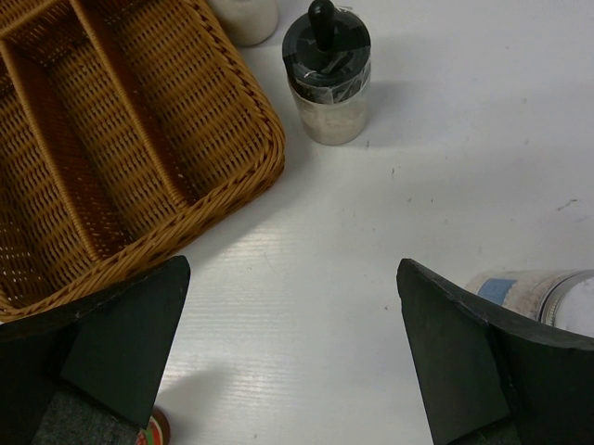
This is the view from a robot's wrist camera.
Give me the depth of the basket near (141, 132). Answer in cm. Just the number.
31.4
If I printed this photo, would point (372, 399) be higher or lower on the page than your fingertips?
lower
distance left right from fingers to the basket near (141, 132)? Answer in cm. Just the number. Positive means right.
-13.7
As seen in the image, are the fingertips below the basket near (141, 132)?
yes
